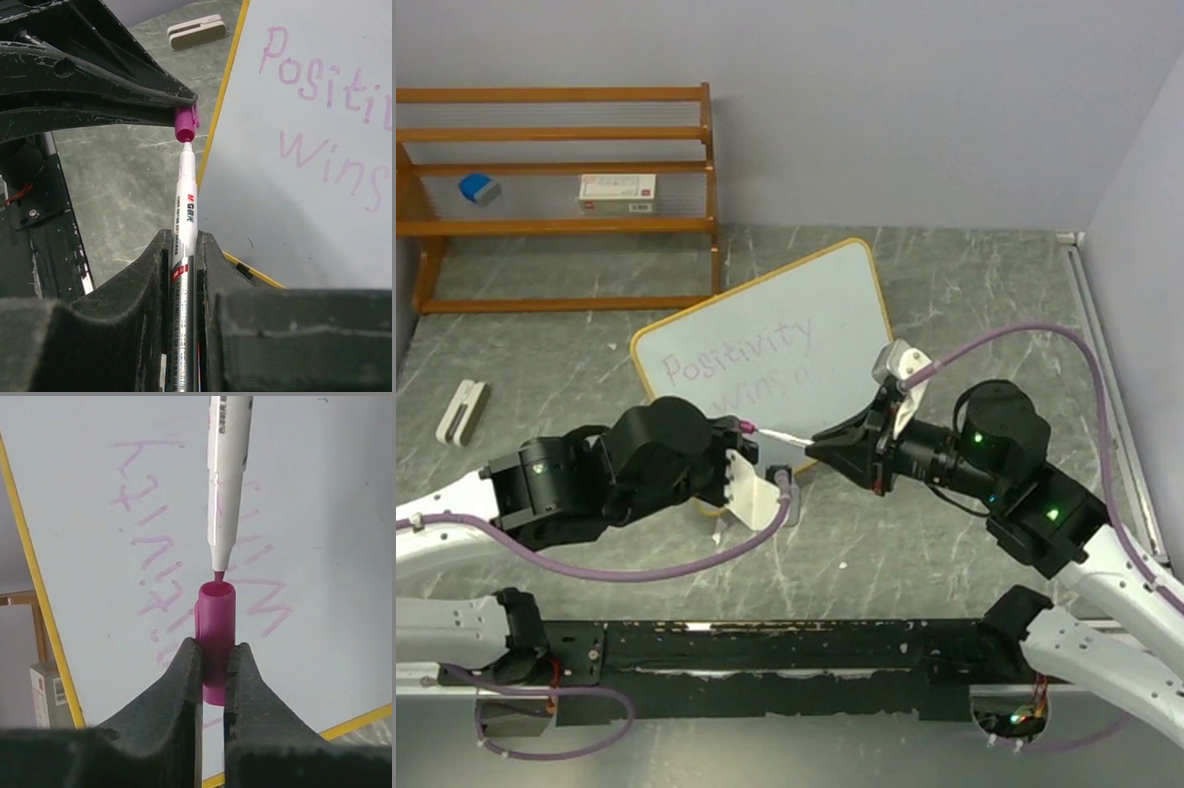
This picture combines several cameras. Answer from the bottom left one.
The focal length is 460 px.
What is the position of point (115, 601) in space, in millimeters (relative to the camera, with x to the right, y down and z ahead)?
(-50, 6, 299)

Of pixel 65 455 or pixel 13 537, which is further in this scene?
pixel 13 537

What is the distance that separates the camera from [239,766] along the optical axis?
1.32 inches

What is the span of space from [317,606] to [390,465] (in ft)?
0.365

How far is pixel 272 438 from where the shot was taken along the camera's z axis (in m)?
0.312

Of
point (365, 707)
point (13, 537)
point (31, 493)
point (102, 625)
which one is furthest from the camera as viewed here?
point (13, 537)

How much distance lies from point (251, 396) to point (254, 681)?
64 mm

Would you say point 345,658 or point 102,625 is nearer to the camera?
point 345,658

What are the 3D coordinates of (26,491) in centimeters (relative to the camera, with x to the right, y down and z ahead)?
(-11.5, -6.9, 32.7)

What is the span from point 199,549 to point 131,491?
0.205 ft

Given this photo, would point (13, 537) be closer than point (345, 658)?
No

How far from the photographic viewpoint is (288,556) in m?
0.292

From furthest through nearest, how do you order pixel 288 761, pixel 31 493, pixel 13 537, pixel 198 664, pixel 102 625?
pixel 13 537
pixel 31 493
pixel 102 625
pixel 198 664
pixel 288 761

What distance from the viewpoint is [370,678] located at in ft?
0.884

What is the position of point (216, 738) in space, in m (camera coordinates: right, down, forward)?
(0.003, 0.023, 0.072)

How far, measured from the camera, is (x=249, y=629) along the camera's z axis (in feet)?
0.933

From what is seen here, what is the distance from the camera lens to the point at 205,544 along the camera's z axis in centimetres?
30.0

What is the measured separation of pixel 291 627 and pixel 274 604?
1.8 cm

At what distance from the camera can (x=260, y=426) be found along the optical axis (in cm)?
31.6

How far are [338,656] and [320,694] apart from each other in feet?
0.085

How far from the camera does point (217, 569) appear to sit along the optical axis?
12.9 centimetres

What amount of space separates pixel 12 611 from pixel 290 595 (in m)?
0.475

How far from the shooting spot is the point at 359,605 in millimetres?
280
